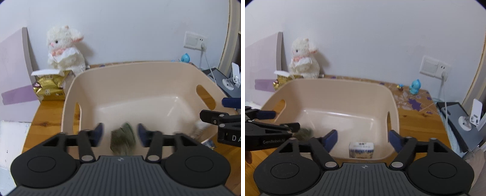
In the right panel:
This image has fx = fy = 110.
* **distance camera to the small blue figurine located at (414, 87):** 18.3 in
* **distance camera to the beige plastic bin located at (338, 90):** 11.7 in
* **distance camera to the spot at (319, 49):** 19.0 in
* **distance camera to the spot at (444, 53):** 15.8 in
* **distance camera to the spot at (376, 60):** 19.4 in
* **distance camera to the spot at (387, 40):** 16.7 in
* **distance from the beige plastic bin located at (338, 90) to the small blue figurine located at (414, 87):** 13.4 in
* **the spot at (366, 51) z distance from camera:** 18.6 in
